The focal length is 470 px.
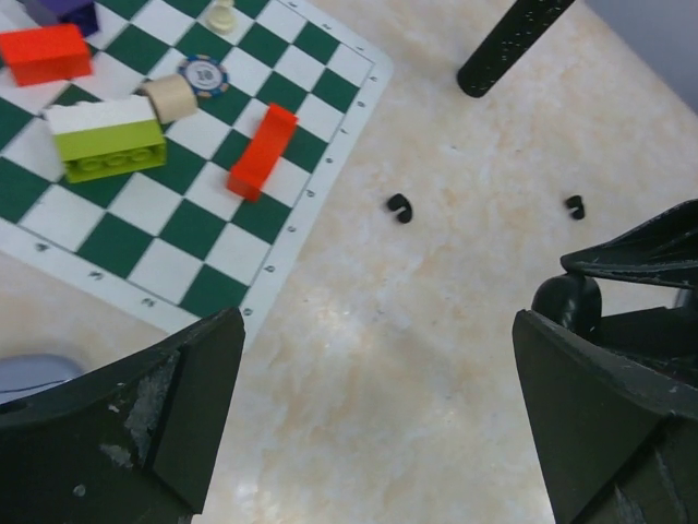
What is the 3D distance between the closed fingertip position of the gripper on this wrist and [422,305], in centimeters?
25.5

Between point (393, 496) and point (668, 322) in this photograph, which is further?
point (393, 496)

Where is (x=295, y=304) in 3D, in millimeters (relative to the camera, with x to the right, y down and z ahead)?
(-40, 32, 361)

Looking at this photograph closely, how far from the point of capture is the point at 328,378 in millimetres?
352

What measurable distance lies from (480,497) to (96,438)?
1.167 feet

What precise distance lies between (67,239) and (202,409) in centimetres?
25.7

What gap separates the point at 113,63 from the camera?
37.2 cm

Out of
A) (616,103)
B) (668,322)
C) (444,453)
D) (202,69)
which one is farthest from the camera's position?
(616,103)

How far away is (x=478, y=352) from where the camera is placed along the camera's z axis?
402 millimetres

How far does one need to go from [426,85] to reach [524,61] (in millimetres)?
155

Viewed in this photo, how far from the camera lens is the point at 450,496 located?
0.354 m

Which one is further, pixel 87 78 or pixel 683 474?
pixel 87 78

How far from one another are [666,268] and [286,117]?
287mm

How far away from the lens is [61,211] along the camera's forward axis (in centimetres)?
32.6

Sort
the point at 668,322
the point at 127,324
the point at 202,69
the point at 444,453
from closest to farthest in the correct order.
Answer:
the point at 668,322 < the point at 127,324 < the point at 444,453 < the point at 202,69

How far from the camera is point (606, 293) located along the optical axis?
1.558ft

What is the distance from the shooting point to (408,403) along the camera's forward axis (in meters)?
0.366

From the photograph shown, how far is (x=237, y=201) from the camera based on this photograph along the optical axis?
37.0 cm

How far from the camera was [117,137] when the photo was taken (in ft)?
1.056

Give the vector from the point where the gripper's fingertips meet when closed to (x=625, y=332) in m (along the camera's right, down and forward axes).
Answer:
(0.142, 0.019, 0.098)

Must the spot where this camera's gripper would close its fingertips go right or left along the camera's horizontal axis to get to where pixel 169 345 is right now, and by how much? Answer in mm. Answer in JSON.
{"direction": "left", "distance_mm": 49}

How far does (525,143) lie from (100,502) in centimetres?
51.4

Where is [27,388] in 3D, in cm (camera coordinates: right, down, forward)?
(-17.7, 6.9, 26.7)

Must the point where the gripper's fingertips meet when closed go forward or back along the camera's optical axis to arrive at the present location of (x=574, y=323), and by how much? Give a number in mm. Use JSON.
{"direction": "forward", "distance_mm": 68}

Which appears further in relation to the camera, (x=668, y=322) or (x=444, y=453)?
(x=444, y=453)

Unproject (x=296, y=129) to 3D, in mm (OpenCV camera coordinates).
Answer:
(-45, -114, 409)

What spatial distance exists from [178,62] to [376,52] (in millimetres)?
191
